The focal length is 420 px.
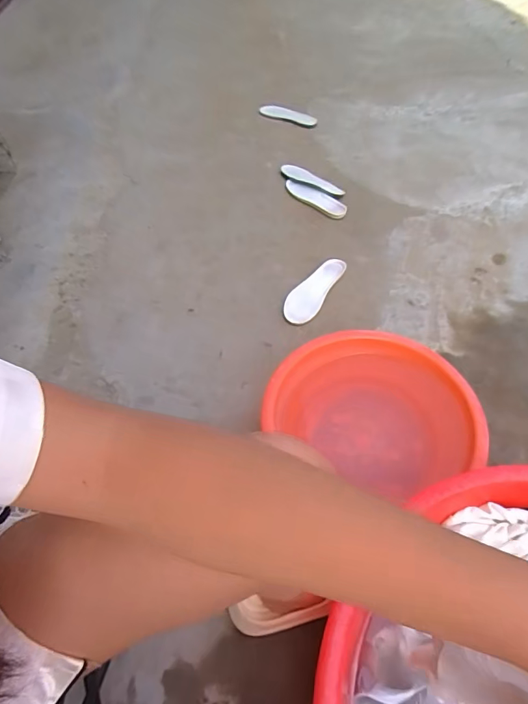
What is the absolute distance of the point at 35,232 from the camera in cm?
126.6

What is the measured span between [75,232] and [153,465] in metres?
1.204

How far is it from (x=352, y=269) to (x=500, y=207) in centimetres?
54.4

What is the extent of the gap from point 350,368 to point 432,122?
1187 mm

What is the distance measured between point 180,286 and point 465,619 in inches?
38.86

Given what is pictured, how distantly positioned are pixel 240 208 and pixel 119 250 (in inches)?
14.41

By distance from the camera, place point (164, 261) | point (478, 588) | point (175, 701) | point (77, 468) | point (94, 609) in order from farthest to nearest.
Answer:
point (164, 261), point (175, 701), point (94, 609), point (77, 468), point (478, 588)

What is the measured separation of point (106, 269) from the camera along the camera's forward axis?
113.0 centimetres

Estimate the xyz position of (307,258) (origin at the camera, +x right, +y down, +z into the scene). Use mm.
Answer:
(114, -237, 1084)

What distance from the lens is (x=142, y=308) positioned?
103.7cm

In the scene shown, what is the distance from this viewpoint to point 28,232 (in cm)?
127.8

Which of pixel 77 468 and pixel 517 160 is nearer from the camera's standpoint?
pixel 77 468

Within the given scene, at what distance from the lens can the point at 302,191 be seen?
1279mm

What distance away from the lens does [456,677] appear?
0.230m

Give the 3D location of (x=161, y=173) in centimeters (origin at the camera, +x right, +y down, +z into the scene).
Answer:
(-36.5, -63.6, 156.7)

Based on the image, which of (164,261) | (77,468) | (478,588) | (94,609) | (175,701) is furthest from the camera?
(164,261)

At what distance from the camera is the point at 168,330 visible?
991 mm

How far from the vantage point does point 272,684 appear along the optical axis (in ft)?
1.790

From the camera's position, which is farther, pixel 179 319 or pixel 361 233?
pixel 361 233

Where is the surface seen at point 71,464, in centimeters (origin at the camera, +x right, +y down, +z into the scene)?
(-8.7, 5.2, 19.2)

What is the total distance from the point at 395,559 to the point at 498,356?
0.870 m

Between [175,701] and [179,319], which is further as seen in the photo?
[179,319]

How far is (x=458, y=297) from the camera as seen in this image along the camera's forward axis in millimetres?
990
